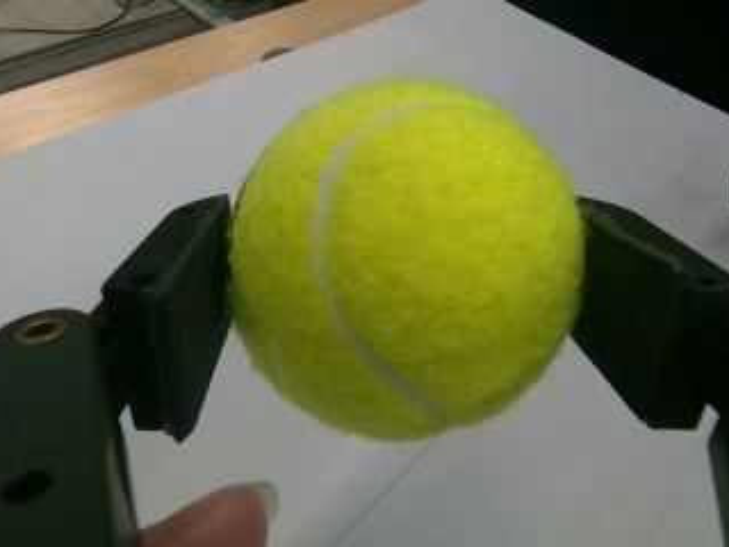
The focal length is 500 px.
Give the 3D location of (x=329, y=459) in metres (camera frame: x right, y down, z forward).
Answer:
(-0.015, 0.081, 0.216)

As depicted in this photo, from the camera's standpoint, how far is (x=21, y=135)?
1.156 feet

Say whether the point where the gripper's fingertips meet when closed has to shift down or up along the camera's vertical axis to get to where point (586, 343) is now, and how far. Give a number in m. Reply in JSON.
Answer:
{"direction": "down", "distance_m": 0.019}

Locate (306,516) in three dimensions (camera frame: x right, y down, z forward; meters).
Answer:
(-0.024, 0.099, 0.201)

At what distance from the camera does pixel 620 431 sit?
0.243 meters

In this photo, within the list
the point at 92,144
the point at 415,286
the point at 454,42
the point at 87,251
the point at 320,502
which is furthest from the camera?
the point at 454,42

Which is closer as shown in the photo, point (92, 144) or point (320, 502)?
point (320, 502)

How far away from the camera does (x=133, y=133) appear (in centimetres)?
33.5

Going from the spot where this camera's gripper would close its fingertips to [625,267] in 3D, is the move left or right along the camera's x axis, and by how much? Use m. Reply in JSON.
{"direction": "right", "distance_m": 0.043}

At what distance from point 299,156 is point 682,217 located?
35.4 centimetres

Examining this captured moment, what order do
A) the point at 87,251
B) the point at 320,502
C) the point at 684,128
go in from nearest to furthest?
the point at 320,502, the point at 87,251, the point at 684,128

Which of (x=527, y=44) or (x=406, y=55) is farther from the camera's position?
(x=527, y=44)

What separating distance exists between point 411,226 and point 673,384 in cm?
5.1

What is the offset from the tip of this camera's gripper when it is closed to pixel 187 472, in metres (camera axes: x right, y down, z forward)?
(-0.078, 0.088, 0.098)

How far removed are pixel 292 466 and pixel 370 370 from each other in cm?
14.8

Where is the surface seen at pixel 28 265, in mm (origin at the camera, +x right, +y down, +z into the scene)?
(-177, -4, 259)

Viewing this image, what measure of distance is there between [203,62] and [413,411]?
439mm

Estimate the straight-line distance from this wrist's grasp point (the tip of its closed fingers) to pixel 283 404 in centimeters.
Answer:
14.4

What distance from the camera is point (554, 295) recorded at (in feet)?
0.289

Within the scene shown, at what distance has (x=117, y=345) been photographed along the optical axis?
0.076m

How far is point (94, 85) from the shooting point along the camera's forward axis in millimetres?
399

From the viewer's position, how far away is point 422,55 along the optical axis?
0.444 meters

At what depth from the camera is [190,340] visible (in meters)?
0.085

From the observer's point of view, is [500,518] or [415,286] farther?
[500,518]

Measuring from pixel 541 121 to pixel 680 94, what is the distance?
0.165 m

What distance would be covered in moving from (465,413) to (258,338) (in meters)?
0.041

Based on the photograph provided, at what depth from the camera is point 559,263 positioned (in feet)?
0.290
